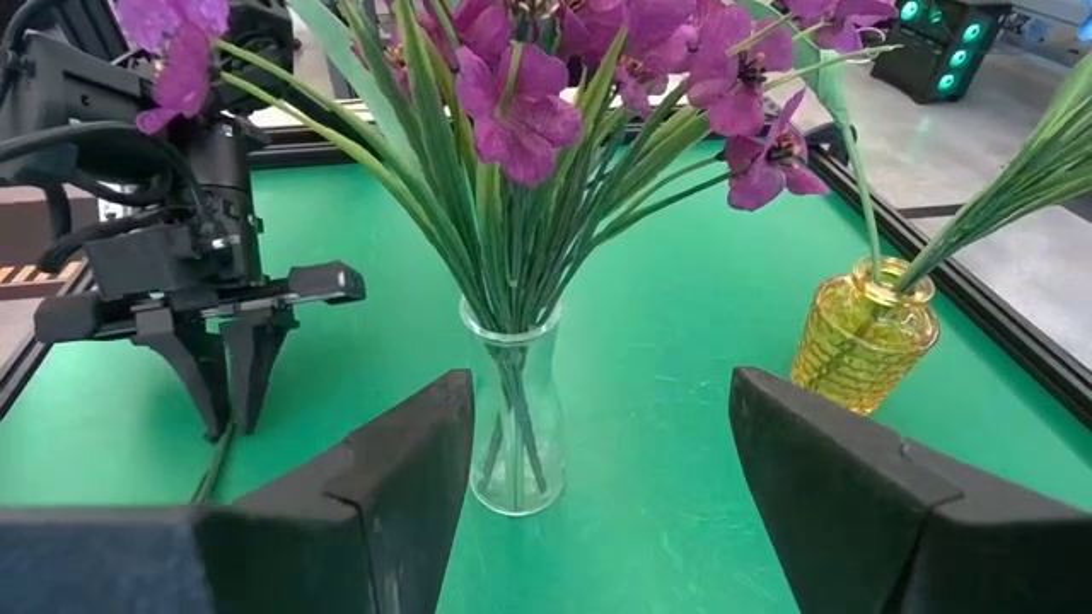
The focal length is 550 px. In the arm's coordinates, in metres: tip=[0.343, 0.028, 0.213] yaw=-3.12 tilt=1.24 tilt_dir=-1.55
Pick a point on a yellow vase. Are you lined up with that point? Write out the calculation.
Yellow vase: pixel (871, 330)
Where the gripper would land if lowered vertically: below the image
Error right in the image ≈ 0.186 m
Error up in the image ≈ 0.170 m
Image right, in the arm's axes = (cos(yaw), sin(yaw)) = (cos(-3.12), sin(-3.12)) = (-1.000, -0.022)
Image up, in the arm's axes = (-sin(yaw), cos(yaw)) = (0.022, -1.000)
Move = error right × image right + error up × image up = 0.186 × (-1.000, -0.022) + 0.170 × (0.022, -1.000) = (-0.182, -0.174) m
Target = tip + move = (0.343, 0.028) + (-0.182, -0.174) = (0.161, -0.146) m
Distance to move = √((-0.182)² + (-0.174)²) = 0.252 m
Lined up (within 0.02 m)? 0.252 ≥ 0.02, so no
